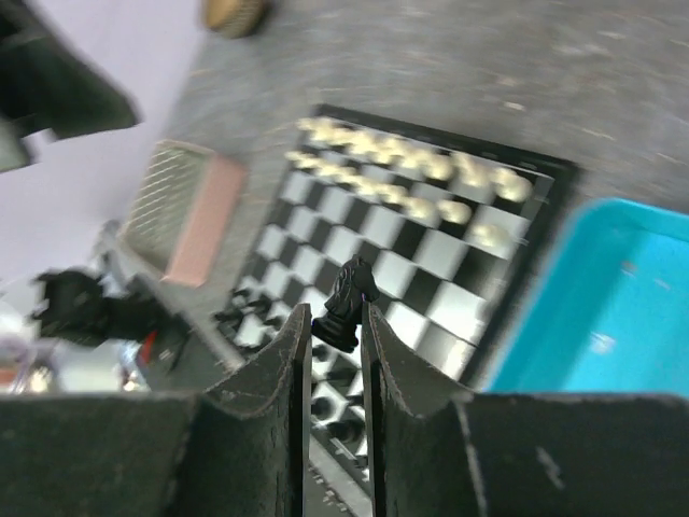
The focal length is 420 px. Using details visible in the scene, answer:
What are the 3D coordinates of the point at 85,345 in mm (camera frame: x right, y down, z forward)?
(-319, 107, 518)

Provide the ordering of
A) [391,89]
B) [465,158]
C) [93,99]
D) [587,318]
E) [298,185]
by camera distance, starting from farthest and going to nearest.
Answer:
[298,185], [391,89], [465,158], [587,318], [93,99]

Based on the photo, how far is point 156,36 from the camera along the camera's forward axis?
0.73 metres

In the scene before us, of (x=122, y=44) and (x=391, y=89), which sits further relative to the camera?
(x=122, y=44)

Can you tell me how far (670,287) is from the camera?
242mm

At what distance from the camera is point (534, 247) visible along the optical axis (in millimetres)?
285

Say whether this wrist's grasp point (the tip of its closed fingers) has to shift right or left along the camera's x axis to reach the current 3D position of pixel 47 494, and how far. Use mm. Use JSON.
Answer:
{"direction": "left", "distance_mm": 19}

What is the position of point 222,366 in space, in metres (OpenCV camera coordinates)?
(-0.139, 0.124, 0.485)

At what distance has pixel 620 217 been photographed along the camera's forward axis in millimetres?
241

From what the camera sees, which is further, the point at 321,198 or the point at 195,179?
the point at 195,179

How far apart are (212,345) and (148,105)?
1.647ft

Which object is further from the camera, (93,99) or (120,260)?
(120,260)

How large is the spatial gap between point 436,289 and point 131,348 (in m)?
0.50

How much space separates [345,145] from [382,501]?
37.3 centimetres

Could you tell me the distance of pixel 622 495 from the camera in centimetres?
2.9

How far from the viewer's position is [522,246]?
0.29 m

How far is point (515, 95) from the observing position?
33.2 cm

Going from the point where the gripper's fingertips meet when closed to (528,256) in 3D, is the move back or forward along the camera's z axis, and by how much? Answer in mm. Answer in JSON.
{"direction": "forward", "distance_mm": 137}

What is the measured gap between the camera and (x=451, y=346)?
30.3 cm

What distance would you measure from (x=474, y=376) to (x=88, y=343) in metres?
0.46

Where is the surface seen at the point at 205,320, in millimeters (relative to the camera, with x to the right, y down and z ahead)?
(-173, 77, 529)

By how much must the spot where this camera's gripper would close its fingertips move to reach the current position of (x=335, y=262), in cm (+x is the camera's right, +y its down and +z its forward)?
(-0.4, -1.5, 24.0)

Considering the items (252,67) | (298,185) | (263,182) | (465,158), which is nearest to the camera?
(465,158)

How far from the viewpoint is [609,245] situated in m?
0.27

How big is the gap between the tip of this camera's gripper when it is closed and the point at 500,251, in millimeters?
187

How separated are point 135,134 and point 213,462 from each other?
0.86 metres

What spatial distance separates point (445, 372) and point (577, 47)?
25.9cm
